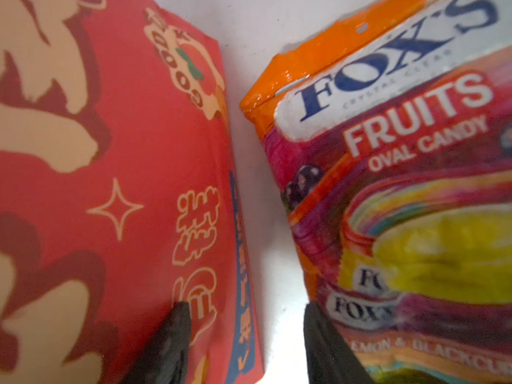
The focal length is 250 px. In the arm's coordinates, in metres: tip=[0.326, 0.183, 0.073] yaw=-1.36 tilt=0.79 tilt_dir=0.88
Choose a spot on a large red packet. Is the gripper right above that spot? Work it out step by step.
Large red packet: at (66, 207)
Spot straight below the gripper: (297, 277)
Offset right in the image ≈ -0.014 m
Offset up in the image ≈ 0.038 m
Image right, in the arm's axes = (cos(yaw), sin(yaw)) = (cos(-1.36), sin(-1.36)) = (0.209, -0.978)
Image up, in the arm's axes = (-sin(yaw), cos(yaw)) = (0.978, 0.209)
Move = offset right × image right + offset up × image up = -0.014 × (0.209, -0.978) + 0.038 × (0.978, 0.209) = (0.034, 0.022) m
Target = tip + move = (0.326, 0.183) + (0.034, 0.022) = (0.360, 0.205) m
Length of the move = √(0.034² + 0.022²) = 0.040 m
Lined up (within 0.02 m)? 0.040 ≥ 0.02, so no
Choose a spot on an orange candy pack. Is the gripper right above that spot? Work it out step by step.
Orange candy pack: at (426, 119)
Spot straight below the gripper: (297, 277)
Offset right in the image ≈ 0.062 m
Offset up in the image ≈ 0.065 m
Image right, in the arm's axes = (cos(yaw), sin(yaw)) = (cos(-1.36), sin(-1.36)) = (0.209, -0.978)
Image up, in the arm's axes = (-sin(yaw), cos(yaw)) = (0.978, 0.209)
Move = offset right × image right + offset up × image up = 0.062 × (0.209, -0.978) + 0.065 × (0.978, 0.209) = (0.077, -0.047) m
Target = tip + move = (0.326, 0.183) + (0.077, -0.047) = (0.403, 0.136) m
Length of the move = √(0.077² + (-0.047)²) = 0.090 m
Lined up (within 0.02 m)? 0.090 ≥ 0.02, so no
